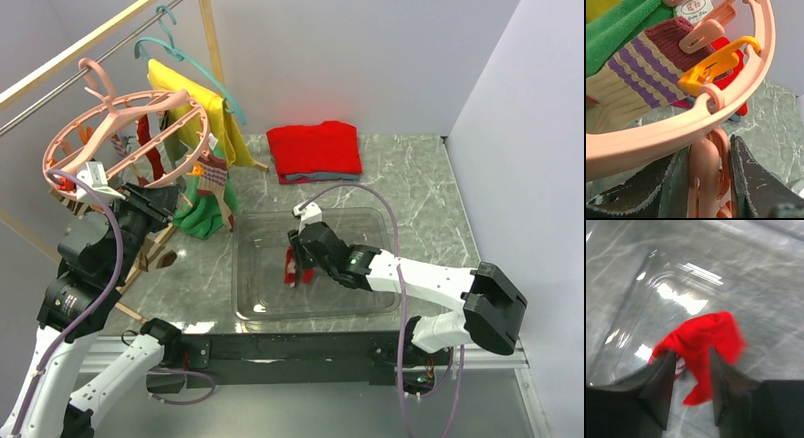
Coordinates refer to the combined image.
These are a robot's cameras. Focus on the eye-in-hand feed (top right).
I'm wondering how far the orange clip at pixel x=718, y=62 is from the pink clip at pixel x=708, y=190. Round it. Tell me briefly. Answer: 0.08 metres or so.
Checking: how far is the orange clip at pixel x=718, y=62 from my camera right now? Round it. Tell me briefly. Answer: About 0.18 metres from the camera.
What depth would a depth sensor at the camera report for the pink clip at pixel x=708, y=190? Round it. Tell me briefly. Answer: About 0.13 metres.
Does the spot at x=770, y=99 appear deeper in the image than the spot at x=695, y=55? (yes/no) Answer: yes
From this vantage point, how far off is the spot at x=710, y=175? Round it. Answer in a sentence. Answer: Its depth is about 0.13 metres.
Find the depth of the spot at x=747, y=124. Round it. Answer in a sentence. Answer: I'd say 0.85 metres.
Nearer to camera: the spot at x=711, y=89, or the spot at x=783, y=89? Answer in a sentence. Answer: I'd say the spot at x=711, y=89.
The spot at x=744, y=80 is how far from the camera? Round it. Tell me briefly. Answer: Around 0.15 metres.
